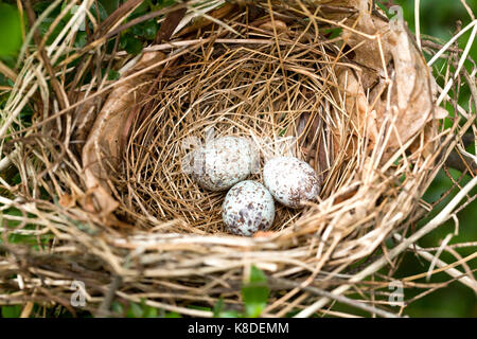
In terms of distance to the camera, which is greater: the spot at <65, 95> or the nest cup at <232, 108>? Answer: The nest cup at <232, 108>, I'd say.
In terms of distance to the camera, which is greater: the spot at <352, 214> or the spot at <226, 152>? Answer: The spot at <226, 152>, I'd say.
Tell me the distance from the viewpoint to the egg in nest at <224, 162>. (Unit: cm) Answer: Around 21.1 centimetres.
